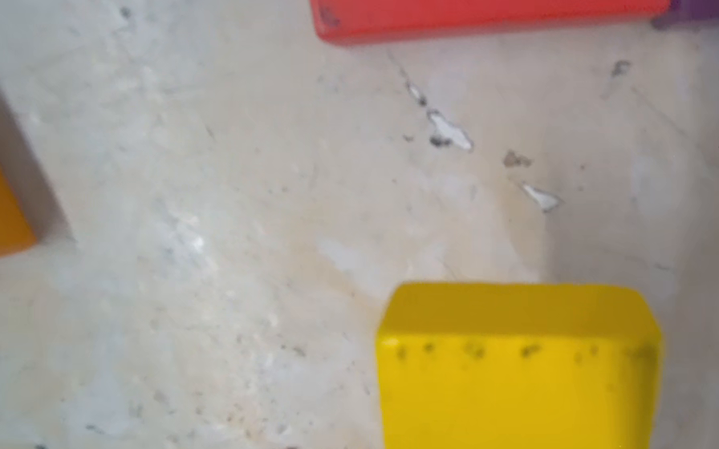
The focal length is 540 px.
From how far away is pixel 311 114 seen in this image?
0.110 metres

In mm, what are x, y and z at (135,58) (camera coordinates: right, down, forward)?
(-36, -25, 114)

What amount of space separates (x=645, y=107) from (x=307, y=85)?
0.063 m

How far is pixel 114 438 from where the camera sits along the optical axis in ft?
0.436

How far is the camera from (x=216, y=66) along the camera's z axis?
0.112 m

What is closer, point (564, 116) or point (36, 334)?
point (564, 116)

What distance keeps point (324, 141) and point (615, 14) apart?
56mm

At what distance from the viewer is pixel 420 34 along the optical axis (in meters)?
0.095

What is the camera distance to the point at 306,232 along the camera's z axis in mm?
115

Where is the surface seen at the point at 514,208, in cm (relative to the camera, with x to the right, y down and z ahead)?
(3.1, -0.3, 10.6)

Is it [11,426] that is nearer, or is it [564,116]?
[564,116]

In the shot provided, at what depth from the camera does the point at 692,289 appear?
0.103m

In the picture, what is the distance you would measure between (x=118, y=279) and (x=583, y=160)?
9.4cm

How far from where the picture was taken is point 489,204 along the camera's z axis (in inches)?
4.22

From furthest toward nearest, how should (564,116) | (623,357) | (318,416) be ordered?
(318,416) → (564,116) → (623,357)

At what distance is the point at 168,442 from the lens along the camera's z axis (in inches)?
5.16

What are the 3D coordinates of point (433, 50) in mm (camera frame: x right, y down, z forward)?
(14, -29, 103)

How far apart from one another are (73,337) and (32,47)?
0.051 meters

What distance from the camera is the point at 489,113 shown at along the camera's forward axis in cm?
10.3

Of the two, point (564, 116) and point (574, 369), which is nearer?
point (574, 369)

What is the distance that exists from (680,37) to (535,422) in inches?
3.00

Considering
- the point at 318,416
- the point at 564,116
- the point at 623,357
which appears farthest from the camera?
the point at 318,416
